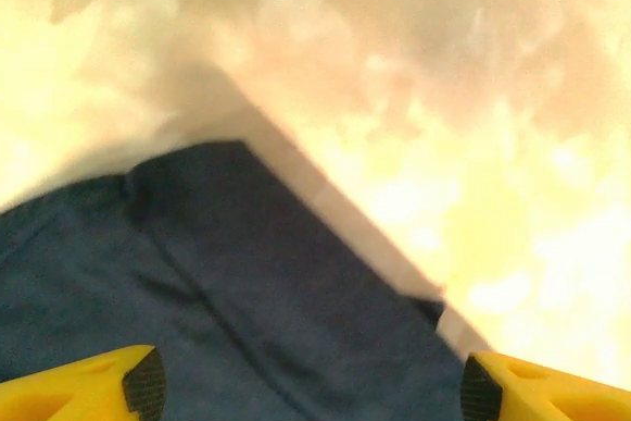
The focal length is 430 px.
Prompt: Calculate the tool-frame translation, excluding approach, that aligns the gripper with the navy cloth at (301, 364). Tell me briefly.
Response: Shift 0.4cm to the left and 4.4cm down.

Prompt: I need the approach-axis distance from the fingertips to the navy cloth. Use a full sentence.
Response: The along-axis distance from the fingertips to the navy cloth works out to 4.5cm.

